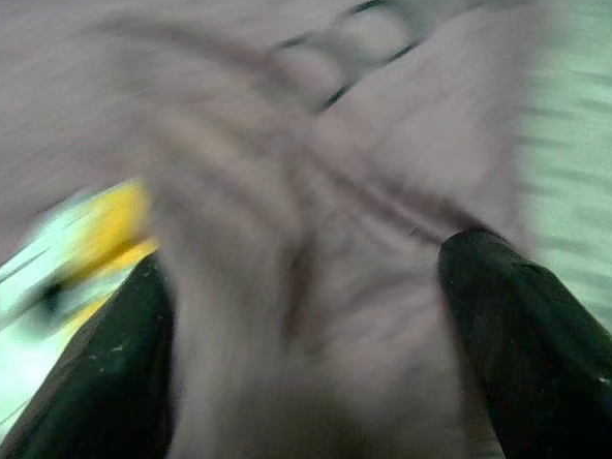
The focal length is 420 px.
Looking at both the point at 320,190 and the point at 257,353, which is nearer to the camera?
the point at 257,353

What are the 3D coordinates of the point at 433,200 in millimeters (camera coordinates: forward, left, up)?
(106, -32, 7)

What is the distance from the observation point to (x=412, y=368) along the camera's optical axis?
0.308 feet

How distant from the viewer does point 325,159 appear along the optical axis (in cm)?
10.8

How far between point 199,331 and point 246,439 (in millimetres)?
19

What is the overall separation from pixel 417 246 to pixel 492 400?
0.038m

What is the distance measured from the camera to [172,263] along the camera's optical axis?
6.9cm

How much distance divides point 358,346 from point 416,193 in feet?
0.134

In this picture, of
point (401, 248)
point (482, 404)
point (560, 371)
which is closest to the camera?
point (560, 371)

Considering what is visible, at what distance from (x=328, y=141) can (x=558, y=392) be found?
0.243ft

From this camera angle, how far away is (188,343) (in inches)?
2.66

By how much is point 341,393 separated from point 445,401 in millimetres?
22

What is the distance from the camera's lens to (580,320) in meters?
0.064

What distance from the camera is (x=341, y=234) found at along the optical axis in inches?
4.13

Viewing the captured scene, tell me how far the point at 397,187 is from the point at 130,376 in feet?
0.245

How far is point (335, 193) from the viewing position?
4.20 inches

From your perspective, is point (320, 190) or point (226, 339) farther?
point (320, 190)

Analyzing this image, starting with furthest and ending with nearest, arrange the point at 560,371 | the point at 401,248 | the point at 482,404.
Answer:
the point at 401,248 → the point at 482,404 → the point at 560,371

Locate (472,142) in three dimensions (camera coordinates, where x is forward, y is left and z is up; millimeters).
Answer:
(107, -43, 22)

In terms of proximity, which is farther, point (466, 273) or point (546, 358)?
point (466, 273)

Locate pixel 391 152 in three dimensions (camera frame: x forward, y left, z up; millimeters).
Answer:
(109, -22, 20)

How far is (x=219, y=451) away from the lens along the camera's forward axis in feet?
0.217

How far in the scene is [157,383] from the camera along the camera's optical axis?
0.066 m
